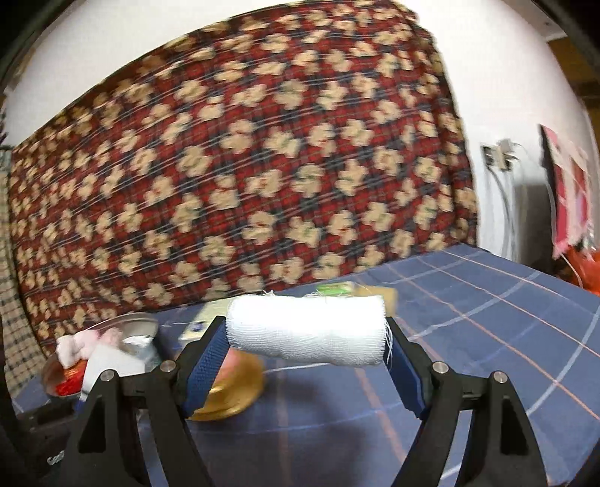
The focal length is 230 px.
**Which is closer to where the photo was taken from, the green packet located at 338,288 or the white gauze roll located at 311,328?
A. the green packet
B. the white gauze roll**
B. the white gauze roll

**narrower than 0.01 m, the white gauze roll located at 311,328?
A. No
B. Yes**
A. No

